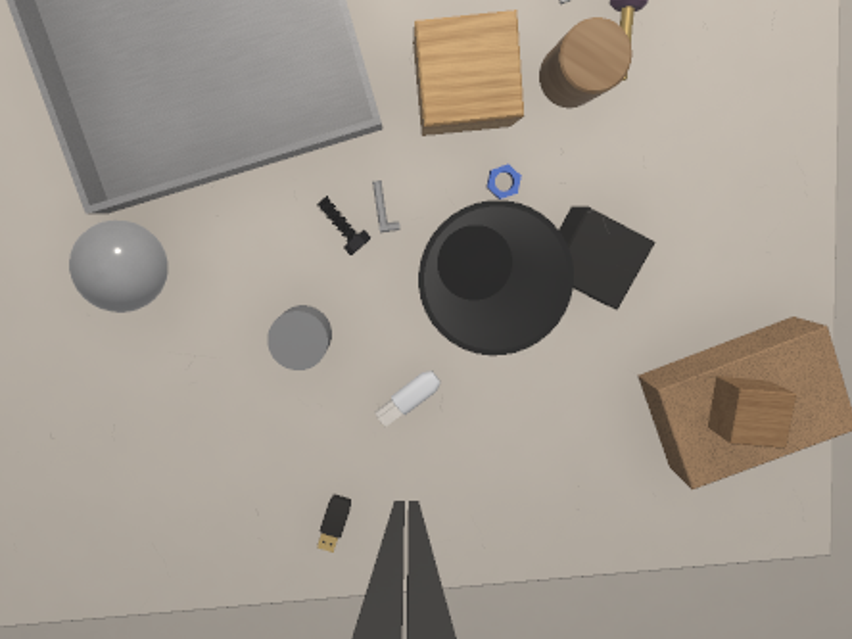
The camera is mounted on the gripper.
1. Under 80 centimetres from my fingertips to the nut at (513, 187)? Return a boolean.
true
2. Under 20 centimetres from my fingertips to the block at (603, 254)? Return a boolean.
false
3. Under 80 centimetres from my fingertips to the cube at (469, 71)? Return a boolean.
true
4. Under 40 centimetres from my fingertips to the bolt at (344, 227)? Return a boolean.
true
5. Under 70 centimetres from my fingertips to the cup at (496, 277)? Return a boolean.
true
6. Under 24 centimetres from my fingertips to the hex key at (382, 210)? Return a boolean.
false
